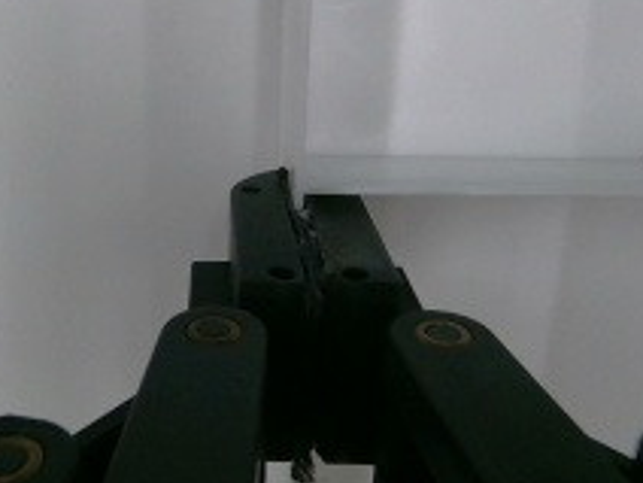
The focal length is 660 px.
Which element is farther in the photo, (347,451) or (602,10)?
(602,10)

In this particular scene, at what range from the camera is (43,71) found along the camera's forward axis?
0.520ft

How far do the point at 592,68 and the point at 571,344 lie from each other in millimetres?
72

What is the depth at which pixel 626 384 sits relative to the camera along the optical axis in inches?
7.41

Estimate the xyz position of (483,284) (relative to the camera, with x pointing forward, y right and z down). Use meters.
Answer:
(0.180, 0.041, 0.011)

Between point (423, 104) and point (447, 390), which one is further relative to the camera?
point (423, 104)

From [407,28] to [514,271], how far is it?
68 mm

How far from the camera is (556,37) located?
0.558 feet

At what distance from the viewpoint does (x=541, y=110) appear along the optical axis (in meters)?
0.18

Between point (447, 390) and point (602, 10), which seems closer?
point (447, 390)

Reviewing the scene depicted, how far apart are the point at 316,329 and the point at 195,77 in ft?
0.33

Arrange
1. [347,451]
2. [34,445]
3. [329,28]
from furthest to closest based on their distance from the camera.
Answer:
[329,28] > [347,451] > [34,445]

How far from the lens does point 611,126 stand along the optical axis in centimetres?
17.8

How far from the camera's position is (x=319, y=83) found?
0.552 ft

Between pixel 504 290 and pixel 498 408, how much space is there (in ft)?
0.39

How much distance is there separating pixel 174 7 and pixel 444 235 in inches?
3.55

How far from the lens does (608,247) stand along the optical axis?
0.18 metres

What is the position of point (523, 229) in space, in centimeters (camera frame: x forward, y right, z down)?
(17.7, 5.1, -0.3)

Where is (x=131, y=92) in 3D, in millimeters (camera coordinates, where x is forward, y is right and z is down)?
(163, -49, -38)

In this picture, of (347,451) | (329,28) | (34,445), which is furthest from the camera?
(329,28)

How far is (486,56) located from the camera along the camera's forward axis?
17.1 cm

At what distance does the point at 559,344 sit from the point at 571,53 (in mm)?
75

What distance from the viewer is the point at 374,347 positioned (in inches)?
3.34
